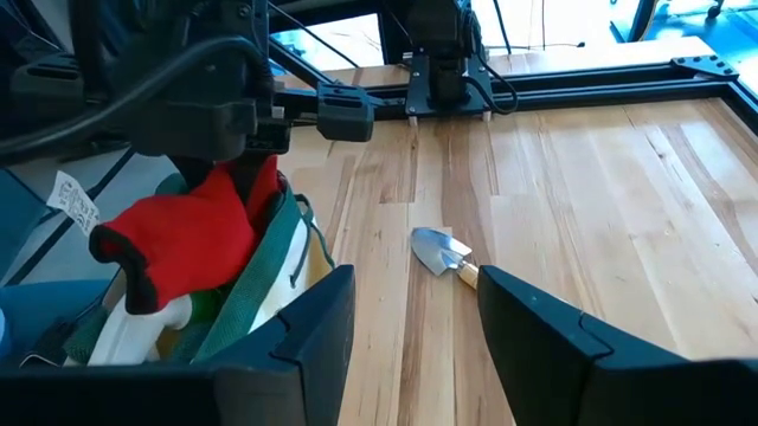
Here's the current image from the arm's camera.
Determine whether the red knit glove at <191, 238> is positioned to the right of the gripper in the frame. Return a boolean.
False

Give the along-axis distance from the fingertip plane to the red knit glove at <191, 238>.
Around 0.101 m to go.

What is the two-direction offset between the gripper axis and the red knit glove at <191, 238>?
Go 0.121 m to the left and 0.034 m down.

